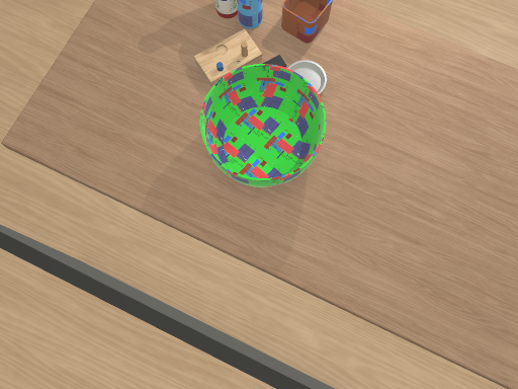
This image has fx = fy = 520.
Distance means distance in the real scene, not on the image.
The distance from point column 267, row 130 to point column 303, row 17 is 10.8 inches.
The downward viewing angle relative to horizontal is 74 degrees.
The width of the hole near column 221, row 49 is 1.0 inches.
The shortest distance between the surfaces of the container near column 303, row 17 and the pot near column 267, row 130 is 5.2 inches.
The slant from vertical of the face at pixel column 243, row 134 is 90 degrees.
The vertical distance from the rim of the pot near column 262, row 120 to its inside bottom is 4.4 inches.
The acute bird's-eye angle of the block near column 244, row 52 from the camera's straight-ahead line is 58 degrees.
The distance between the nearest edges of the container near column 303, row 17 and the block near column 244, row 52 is 3.0 inches.
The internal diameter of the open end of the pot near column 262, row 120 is 8.7 inches.
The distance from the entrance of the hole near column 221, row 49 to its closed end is 0.2 inches.
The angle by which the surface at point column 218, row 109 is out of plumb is 18 degrees.
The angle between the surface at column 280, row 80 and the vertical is 8 degrees.
